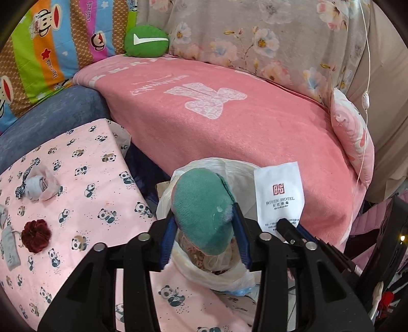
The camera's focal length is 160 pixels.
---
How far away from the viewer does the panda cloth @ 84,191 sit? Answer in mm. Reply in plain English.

Relative to the camera, the panda cloth @ 84,191 sits at a depth of 239 mm.

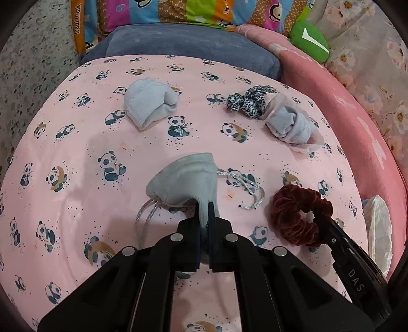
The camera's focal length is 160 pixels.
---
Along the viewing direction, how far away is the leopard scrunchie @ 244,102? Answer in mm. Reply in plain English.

In this image, the depth of the leopard scrunchie @ 244,102 is roughly 207 mm.

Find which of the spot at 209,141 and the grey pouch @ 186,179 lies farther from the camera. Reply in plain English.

Of the two, the spot at 209,141 and the grey pouch @ 186,179, the farther is the spot at 209,141.

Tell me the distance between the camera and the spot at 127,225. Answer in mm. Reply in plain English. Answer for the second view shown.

The camera sees the spot at 127,225 at a depth of 119 mm.

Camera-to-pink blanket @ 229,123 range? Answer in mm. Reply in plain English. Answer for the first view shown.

The pink blanket @ 229,123 sits 397 mm from the camera.

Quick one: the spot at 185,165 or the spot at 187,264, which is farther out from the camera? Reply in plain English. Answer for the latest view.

From the camera's viewpoint, the farther of the spot at 187,264 and the spot at 185,165 is the spot at 185,165.

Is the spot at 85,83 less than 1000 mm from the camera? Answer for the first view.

Yep.

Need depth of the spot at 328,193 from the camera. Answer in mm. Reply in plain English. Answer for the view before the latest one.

Relative to the camera, the spot at 328,193 sits at a depth of 290 mm.

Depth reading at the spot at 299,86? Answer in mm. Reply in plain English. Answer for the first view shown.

Relative to the camera, the spot at 299,86 sits at a depth of 684 mm.

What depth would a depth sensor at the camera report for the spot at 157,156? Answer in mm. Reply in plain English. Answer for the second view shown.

The spot at 157,156 appears at a camera distance of 157 mm.

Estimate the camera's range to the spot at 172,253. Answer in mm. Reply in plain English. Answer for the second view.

The spot at 172,253 has a depth from the camera of 63 mm.

